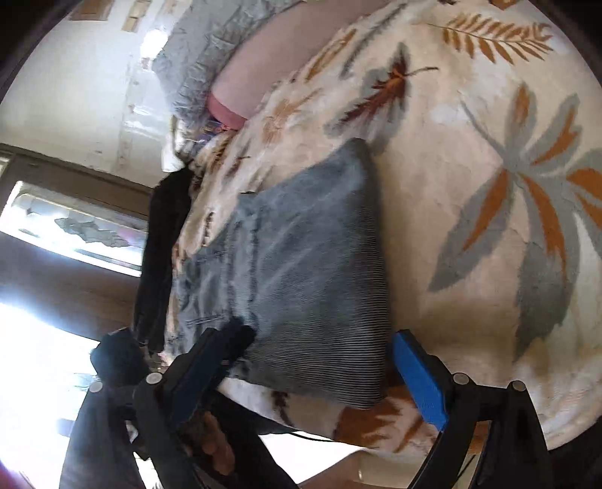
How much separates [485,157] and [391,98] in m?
0.120

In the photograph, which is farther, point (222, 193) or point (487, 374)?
point (222, 193)

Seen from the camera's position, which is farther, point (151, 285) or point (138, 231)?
point (138, 231)

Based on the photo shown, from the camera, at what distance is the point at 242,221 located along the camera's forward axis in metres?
0.275

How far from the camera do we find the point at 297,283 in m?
0.172

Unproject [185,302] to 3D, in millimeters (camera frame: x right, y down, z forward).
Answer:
(-205, 64, 357)

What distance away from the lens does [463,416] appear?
0.048m

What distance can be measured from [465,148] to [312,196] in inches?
5.09

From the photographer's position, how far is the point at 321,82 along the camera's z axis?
284mm

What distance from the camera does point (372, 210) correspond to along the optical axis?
0.473 ft

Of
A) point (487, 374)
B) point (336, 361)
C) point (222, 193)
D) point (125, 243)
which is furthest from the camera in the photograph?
point (125, 243)

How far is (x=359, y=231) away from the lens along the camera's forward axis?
0.468ft

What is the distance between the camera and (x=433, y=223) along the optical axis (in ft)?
0.384

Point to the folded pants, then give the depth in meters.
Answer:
(301, 263), 0.173 meters

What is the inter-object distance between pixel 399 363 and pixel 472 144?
134 millimetres

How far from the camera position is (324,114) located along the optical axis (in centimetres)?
24.7

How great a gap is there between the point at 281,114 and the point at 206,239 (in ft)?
1.014

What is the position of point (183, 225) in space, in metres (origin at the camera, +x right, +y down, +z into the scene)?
(-0.442, -0.146, 0.746)
